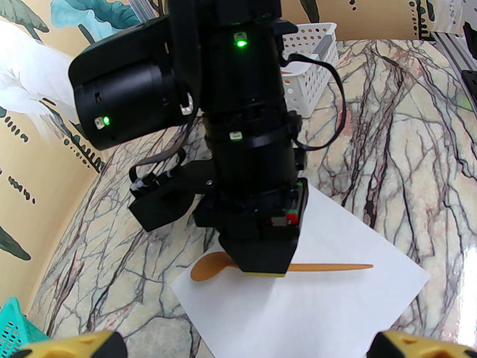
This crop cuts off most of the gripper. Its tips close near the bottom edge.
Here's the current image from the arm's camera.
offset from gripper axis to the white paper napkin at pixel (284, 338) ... right 0.04 m, then down 0.13 m
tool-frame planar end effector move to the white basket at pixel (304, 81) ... right 0.10 m, then up 0.08 m
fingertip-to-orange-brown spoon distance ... 0.22 m
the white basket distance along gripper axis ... 0.33 m
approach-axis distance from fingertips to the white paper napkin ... 0.10 m
